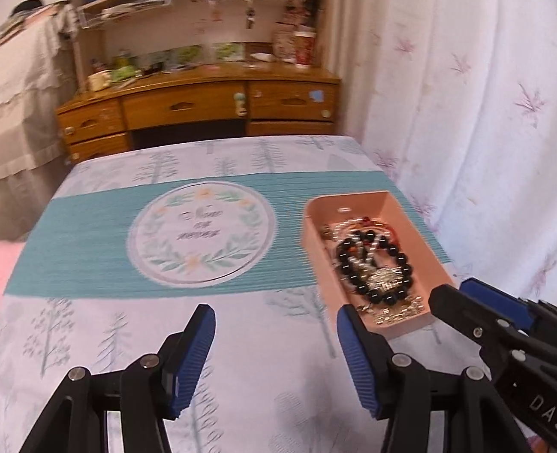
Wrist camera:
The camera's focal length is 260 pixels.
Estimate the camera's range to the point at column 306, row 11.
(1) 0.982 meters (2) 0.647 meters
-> 1
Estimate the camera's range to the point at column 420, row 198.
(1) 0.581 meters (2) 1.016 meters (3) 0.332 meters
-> 1
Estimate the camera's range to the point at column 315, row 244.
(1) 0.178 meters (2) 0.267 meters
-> 2
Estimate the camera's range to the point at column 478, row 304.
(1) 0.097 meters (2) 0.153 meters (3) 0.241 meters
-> 1
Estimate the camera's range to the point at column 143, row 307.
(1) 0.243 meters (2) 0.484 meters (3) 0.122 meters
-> 1
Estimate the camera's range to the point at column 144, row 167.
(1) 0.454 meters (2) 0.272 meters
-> 1
